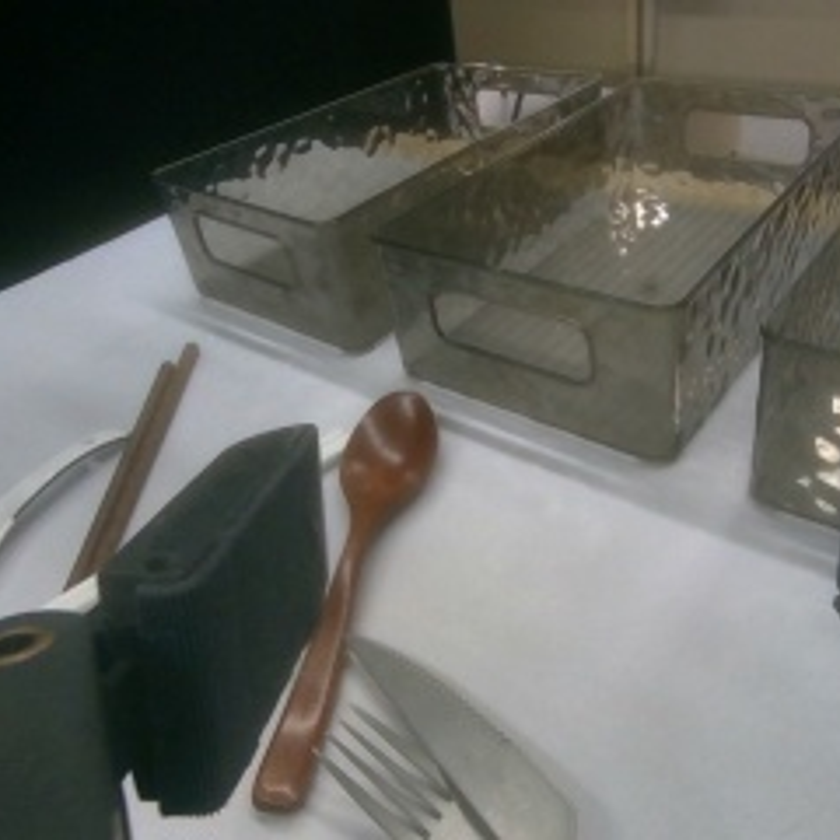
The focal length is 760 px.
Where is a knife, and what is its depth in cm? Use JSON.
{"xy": [512, 796], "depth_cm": 20.9}
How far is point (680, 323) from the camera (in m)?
0.275
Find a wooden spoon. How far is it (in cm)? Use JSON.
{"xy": [386, 460], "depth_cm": 31.5}
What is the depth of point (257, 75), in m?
0.721
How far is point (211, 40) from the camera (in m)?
0.675
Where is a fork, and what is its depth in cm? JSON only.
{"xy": [414, 810], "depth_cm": 21.6}
